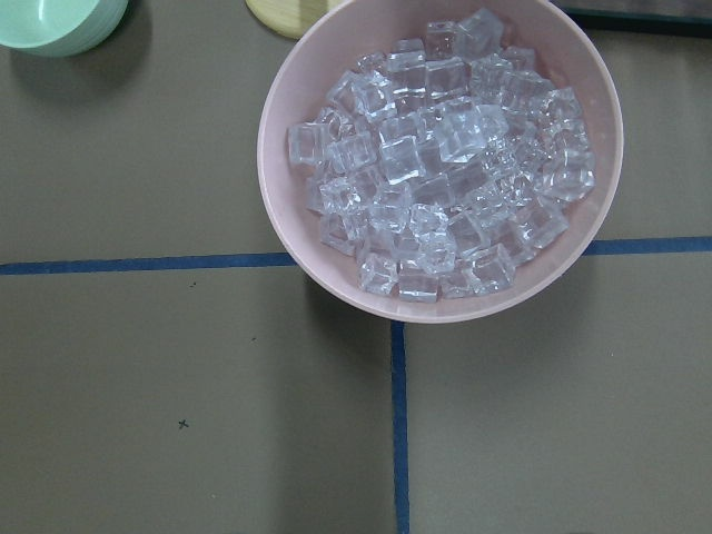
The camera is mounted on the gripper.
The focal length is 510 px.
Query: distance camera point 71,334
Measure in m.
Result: Estimated at 0.415 meters.
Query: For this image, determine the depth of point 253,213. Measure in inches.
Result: About 15.8 inches.
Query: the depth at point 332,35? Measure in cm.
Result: Around 31.3 centimeters.
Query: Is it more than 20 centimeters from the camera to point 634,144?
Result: yes
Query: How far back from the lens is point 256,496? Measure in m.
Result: 0.379 meters from the camera.
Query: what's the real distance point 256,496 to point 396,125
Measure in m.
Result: Close to 0.283 meters.
